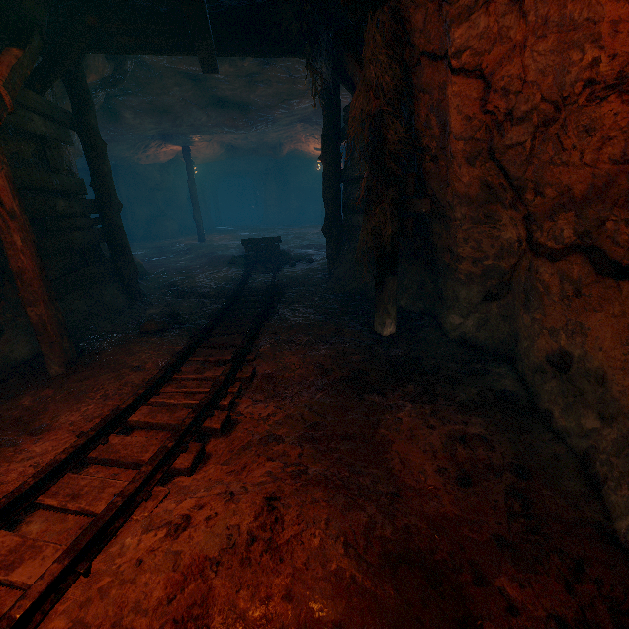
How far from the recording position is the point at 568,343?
245cm

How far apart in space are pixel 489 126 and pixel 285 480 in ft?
10.9

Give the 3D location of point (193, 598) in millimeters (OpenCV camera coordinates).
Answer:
(-553, 1299, 1447)

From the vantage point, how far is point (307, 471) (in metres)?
2.23

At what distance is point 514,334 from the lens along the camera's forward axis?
324 centimetres

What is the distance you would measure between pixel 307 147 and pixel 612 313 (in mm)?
20015

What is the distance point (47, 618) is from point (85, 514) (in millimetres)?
590

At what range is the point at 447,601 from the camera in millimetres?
1418

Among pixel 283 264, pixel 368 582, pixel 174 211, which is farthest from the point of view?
pixel 174 211

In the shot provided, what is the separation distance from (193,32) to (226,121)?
782 centimetres

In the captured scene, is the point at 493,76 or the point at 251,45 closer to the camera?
the point at 493,76

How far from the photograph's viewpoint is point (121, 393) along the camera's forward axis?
11.0 feet

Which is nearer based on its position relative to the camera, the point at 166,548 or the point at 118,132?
the point at 166,548

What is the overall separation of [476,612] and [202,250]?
44.5 feet

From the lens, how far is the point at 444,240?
12.7 ft

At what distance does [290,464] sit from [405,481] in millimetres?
831

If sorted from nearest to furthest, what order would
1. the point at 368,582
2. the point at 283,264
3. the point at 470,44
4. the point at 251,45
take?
the point at 368,582 < the point at 470,44 < the point at 251,45 < the point at 283,264

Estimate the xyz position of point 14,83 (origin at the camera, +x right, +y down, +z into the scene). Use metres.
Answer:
(-3.10, -2.39, 3.28)

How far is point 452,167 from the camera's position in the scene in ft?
10.6

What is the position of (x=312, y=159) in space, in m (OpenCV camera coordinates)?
(-0.17, -10.90, 22.28)

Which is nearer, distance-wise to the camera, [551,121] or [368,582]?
[368,582]

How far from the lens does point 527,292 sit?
2888 millimetres

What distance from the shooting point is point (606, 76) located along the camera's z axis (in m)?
1.83
